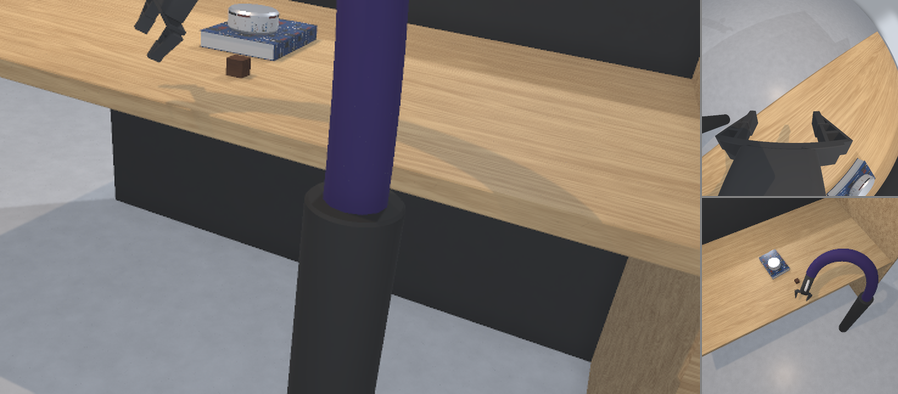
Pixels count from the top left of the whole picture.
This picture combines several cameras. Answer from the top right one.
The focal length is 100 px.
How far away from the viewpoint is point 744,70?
79.3 cm

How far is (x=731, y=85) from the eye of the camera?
2.430 ft

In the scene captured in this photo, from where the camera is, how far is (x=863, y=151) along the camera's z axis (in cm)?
22.8

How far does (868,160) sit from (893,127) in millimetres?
257

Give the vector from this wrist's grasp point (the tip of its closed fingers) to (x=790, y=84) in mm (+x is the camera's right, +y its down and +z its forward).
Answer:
(-75, -148, 821)

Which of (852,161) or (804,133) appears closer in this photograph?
(804,133)

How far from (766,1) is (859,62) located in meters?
1.677

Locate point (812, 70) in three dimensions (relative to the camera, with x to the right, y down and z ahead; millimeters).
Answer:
(134, -293, 1029)

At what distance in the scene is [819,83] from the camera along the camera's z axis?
0.644ft

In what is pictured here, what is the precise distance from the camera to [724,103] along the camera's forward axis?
0.700 metres

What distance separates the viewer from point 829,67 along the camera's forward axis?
8.33 inches

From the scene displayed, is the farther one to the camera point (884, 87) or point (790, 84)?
point (790, 84)

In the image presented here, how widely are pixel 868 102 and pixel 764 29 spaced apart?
118.6 centimetres

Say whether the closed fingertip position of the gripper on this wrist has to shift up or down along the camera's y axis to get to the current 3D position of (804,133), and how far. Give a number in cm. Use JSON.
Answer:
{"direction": "down", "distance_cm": 4.3}

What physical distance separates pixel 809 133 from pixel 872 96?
9.49 inches

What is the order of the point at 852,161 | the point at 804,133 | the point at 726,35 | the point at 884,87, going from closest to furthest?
the point at 804,133, the point at 852,161, the point at 884,87, the point at 726,35

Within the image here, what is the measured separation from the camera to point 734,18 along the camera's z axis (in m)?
0.782

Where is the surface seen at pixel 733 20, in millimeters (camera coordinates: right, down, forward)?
(-794, -978, 779)

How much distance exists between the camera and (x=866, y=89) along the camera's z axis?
25.5 cm

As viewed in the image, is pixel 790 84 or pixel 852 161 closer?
pixel 852 161

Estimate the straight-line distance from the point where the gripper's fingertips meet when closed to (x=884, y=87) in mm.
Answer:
430

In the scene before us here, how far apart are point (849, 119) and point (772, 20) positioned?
1.331 m

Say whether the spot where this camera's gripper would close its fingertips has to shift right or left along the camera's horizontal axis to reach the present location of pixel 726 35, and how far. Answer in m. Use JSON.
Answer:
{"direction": "left", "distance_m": 0.785}

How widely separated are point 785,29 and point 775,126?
119.6cm

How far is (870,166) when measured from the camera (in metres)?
0.243

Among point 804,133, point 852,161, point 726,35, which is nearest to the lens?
point 804,133

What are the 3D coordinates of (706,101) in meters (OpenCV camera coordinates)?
(-0.848, 0.031, 0.634)
